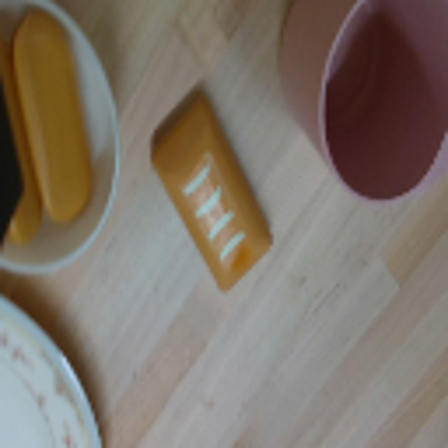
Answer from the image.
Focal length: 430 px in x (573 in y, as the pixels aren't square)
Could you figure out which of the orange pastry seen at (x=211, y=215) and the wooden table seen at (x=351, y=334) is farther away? wooden table
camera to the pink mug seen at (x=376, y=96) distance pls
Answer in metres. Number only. 0.311
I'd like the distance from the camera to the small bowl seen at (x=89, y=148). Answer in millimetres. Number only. 291
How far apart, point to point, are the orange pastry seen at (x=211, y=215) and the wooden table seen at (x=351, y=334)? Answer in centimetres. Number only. 14.7
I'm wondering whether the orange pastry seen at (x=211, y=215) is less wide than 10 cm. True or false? True
